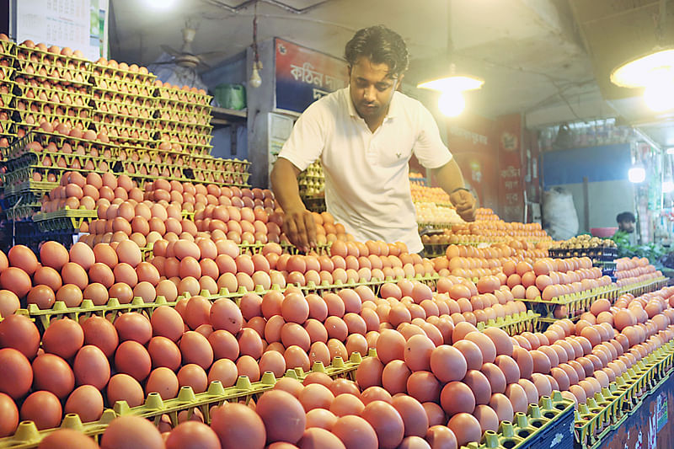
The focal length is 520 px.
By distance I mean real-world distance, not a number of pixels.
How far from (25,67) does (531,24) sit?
6.34 m

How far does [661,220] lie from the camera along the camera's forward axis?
52.5 feet

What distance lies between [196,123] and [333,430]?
4.71 meters

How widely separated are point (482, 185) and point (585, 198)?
149 inches

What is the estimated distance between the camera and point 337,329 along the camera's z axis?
2006 millimetres

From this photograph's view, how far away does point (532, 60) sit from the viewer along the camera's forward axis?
9.04m

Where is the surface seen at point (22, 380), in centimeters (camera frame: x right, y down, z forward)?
(-76, 37, 126)

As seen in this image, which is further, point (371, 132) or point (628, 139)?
point (628, 139)

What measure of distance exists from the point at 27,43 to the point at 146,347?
3793 millimetres

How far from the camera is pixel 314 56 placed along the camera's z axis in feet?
26.5

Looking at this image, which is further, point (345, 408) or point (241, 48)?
point (241, 48)

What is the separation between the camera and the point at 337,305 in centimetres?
211

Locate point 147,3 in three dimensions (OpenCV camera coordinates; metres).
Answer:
(-2.28, -2.65, 6.29)

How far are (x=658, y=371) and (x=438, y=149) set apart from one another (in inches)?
81.6

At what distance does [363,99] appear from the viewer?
331 centimetres

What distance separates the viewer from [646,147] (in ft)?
48.5

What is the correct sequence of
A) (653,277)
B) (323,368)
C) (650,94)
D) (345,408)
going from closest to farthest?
(345,408) < (323,368) < (653,277) < (650,94)

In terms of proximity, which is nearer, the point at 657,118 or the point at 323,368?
the point at 323,368

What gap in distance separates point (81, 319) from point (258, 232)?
1.39m

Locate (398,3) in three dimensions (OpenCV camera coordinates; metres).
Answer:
(0.78, -2.79, 6.61)

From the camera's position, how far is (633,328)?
2.95m

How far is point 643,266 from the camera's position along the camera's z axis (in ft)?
16.6

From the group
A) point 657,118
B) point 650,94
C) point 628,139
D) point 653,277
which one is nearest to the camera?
point 653,277
